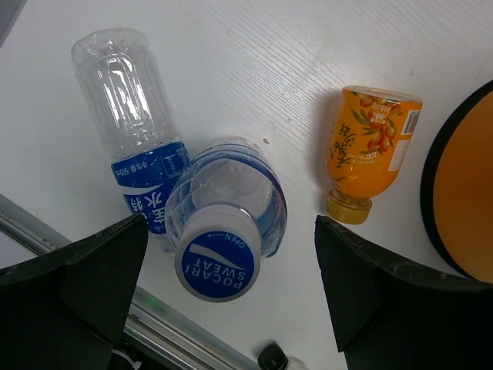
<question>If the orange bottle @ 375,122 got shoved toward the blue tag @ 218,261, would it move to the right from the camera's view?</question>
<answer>no</answer>
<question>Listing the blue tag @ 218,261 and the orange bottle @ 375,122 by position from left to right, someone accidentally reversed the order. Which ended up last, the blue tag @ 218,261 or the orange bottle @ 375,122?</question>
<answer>the blue tag</answer>
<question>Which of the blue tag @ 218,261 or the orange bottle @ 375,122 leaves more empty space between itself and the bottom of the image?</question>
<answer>the orange bottle</answer>
